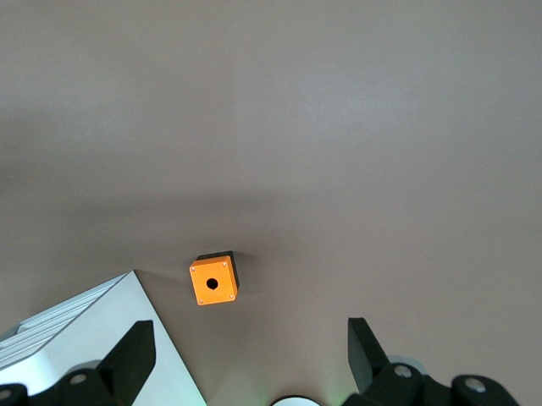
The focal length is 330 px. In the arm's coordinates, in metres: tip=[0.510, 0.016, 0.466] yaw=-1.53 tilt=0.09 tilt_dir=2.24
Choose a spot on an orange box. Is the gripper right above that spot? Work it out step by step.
Orange box: pixel (213, 271)
Where the gripper would land: (283, 193)
Offset right in the picture ≈ -0.124 m
Offset up in the picture ≈ -0.132 m
Picture right, in the arm's axes = (cos(yaw), sin(yaw)) = (cos(-1.53), sin(-1.53)) = (0.041, -0.999)
Picture up, in the arm's axes = (-sin(yaw), cos(yaw)) = (0.999, 0.041)
Move = offset right × picture right + offset up × picture up = -0.124 × (0.041, -0.999) + (-0.132) × (0.999, 0.041) = (-0.137, 0.118) m
Target = tip + move = (0.510, 0.016) + (-0.137, 0.118) = (0.373, 0.134) m
Distance to move = √((-0.137)² + 0.118²) = 0.181 m
Lined up (within 0.02 m)? 0.181 ≥ 0.02, so no
